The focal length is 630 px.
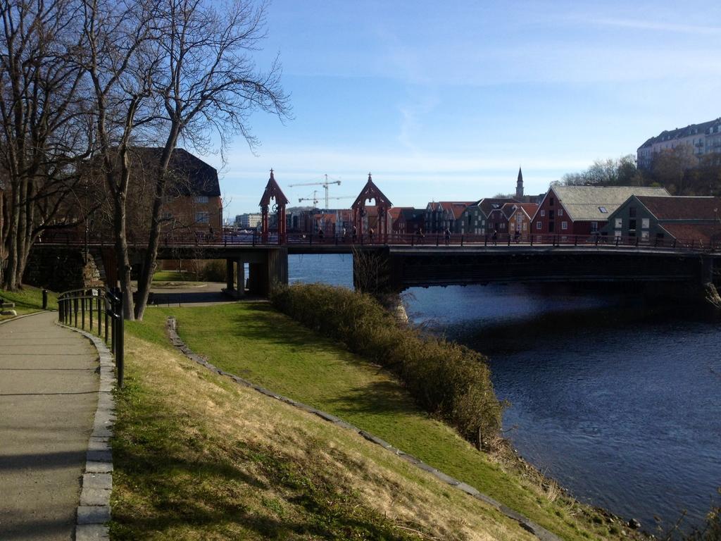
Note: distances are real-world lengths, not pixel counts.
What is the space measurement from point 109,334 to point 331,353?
9.21 metres

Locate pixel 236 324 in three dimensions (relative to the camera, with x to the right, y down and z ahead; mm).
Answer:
(-5673, 2459, 28625)

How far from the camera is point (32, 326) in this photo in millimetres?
17250

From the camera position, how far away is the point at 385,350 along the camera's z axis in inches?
898

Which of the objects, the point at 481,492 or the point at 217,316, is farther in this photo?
the point at 217,316

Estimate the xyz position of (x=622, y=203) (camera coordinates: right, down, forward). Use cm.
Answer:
(3127, -793, 7475)

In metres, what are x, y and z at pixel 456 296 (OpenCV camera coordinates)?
(8.65, 2.31, 56.41)

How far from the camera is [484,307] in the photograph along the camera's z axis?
160 ft

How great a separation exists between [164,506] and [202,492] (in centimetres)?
54

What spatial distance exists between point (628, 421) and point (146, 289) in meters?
17.8

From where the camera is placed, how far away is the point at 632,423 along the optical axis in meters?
19.7

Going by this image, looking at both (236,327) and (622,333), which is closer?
(236,327)

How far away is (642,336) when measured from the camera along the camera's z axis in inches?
1416

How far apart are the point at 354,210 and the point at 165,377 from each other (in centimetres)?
3663

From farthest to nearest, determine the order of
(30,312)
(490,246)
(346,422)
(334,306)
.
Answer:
1. (490,246)
2. (334,306)
3. (30,312)
4. (346,422)

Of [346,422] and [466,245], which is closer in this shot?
[346,422]

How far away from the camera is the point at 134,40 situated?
19984 mm

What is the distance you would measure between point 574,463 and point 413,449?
508 cm

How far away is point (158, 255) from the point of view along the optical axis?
36.8 m

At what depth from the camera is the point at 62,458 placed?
6785 millimetres

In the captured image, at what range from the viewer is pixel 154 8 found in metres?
20.0

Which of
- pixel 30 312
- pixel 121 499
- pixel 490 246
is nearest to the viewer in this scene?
pixel 121 499

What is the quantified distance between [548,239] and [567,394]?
3049 centimetres
